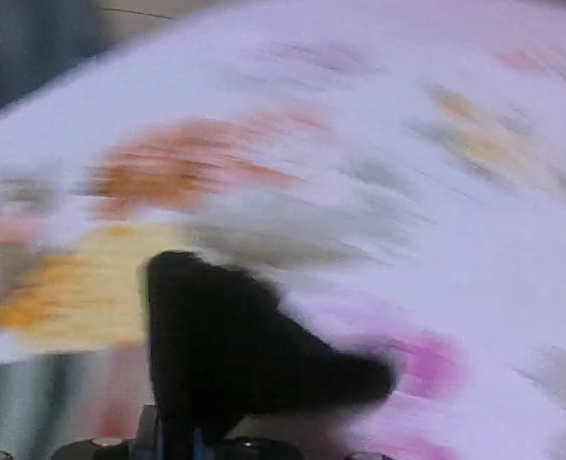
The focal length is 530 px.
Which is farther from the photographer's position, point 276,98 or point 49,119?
point 49,119

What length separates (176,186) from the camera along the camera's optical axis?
0.330m

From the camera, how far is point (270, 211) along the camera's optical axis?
0.287 m

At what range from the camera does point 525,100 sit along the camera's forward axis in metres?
0.330

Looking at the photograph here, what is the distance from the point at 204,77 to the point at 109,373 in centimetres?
33.1

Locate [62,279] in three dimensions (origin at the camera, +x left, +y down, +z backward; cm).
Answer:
(12.1, 2.6, -27.8)

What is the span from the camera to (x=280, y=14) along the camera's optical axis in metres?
0.591

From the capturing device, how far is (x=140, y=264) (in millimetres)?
274

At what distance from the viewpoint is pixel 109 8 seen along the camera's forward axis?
146.8cm

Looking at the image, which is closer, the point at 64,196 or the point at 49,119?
the point at 64,196

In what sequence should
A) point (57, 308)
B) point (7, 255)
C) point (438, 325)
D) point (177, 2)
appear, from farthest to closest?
point (177, 2) > point (7, 255) > point (57, 308) > point (438, 325)

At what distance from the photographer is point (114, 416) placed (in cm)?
19.1

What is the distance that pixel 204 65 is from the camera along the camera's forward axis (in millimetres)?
500

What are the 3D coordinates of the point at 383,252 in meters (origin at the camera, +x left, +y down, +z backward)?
(-0.046, 0.010, -0.244)

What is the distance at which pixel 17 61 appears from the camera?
4.198 feet

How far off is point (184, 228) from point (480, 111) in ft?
0.663

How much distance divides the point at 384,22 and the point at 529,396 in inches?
16.62

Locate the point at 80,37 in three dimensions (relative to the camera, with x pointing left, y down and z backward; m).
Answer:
(0.546, -0.560, -1.373)

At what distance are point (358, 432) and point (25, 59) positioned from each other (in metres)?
1.437

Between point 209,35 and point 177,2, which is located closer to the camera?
point 209,35

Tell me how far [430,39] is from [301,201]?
251 millimetres

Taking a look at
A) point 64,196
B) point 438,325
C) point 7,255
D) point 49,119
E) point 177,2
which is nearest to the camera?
point 438,325

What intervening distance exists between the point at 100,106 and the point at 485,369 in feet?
1.394
